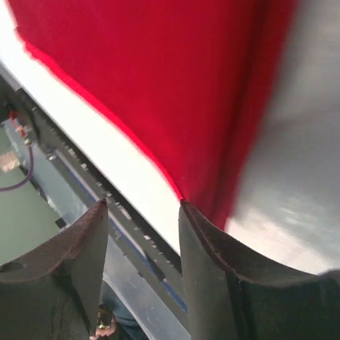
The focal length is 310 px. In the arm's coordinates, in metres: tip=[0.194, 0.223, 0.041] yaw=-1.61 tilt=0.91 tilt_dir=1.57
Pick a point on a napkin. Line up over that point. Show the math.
Napkin: pixel (162, 85)
Spot straight below the gripper: (188, 174)
Gap right in the image ≈ -0.025 m
Gap up in the image ≈ 0.042 m
Image right, in the arm's axes = (cos(yaw), sin(yaw)) = (cos(-1.61), sin(-1.61)) = (-0.039, -0.999)
Image up, in the arm's axes = (-sin(yaw), cos(yaw)) = (0.999, -0.039)
Move = gap right × image right + gap up × image up = -0.025 × (-0.039, -0.999) + 0.042 × (0.999, -0.039) = (0.043, 0.023) m
Goal = tip + move = (0.194, 0.223) + (0.043, 0.023) = (0.237, 0.246) m
Distance to move = √(0.043² + 0.023²) = 0.049 m
Already lined up (within 0.02 m)? 0.049 ≥ 0.02, so no
